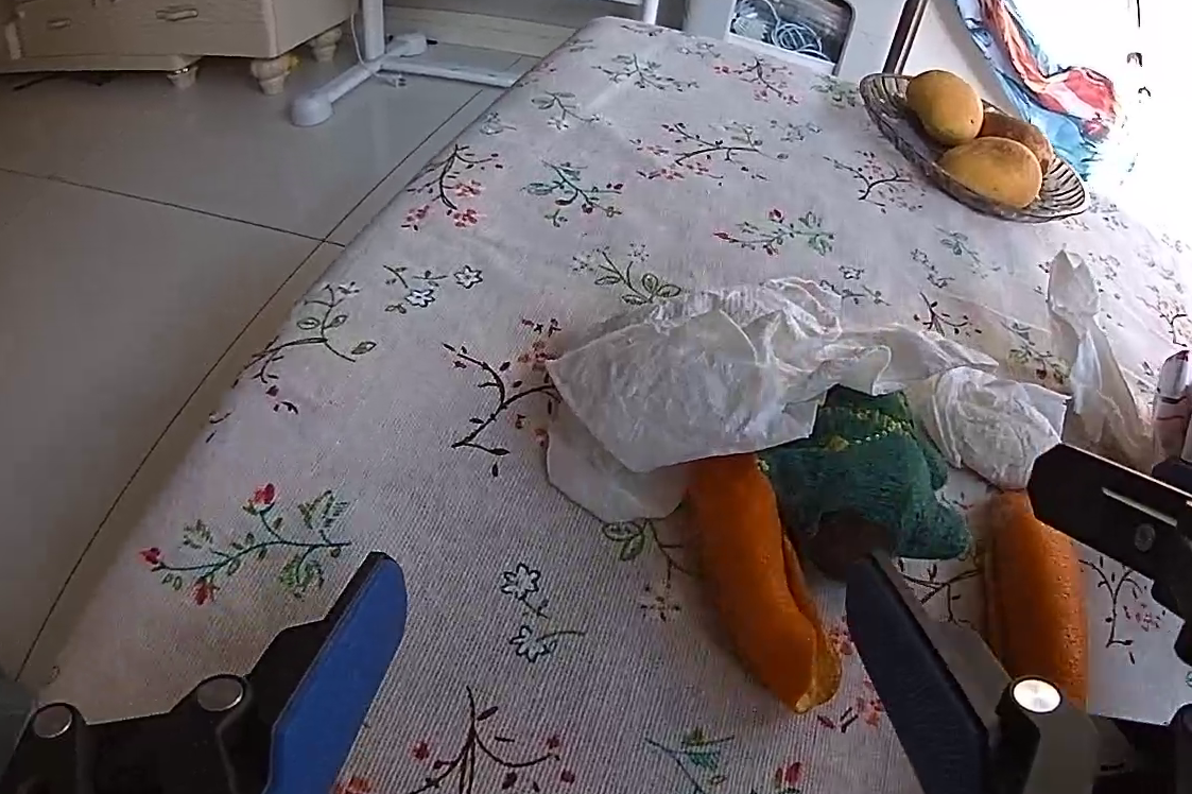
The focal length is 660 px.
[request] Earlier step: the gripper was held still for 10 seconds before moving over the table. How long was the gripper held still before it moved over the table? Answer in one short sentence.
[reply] It was held still for 10 seconds.
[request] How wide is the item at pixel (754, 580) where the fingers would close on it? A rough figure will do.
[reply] 2cm
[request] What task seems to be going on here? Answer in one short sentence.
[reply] The gripper seems to be picking up or clearing items that are partly covered by tissue on the table.
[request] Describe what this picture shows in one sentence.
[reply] A gripper with two fingers is over a table with a flowered cloth, where crumpled white tissue lies over a green item and orange pieces, with a basket of yellowish round items further back.
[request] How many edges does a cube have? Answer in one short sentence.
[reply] A cube has twelve edges.
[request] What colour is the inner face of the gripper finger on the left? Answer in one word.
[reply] Blue
